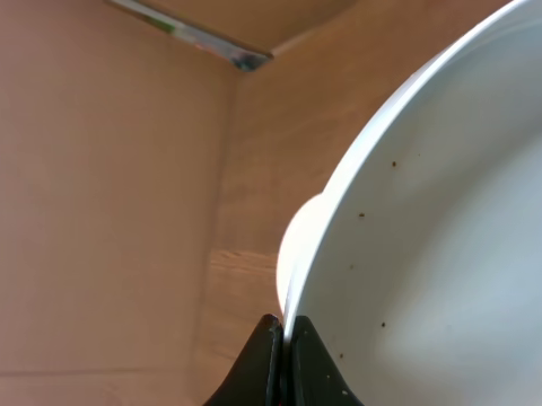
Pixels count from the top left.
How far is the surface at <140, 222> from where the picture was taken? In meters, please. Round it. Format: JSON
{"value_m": 0.70}

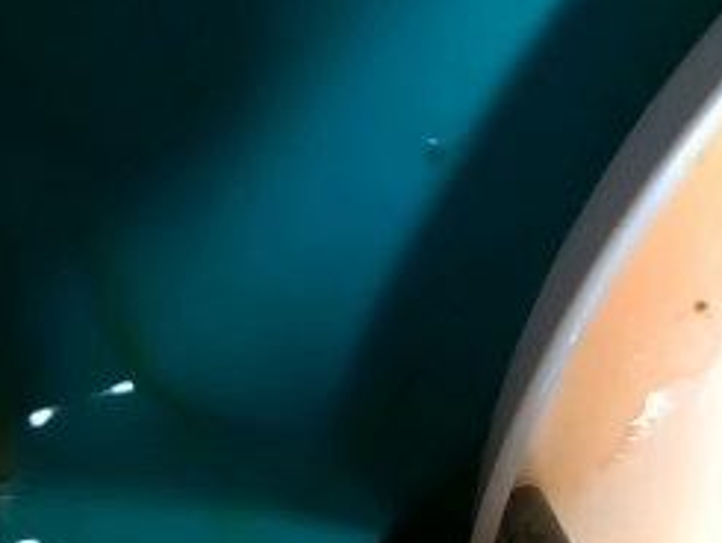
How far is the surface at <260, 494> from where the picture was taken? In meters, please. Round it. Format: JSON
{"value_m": 0.10}

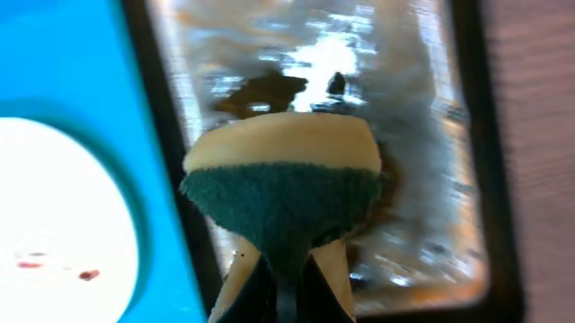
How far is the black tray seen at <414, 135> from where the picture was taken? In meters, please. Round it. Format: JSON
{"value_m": 0.18}

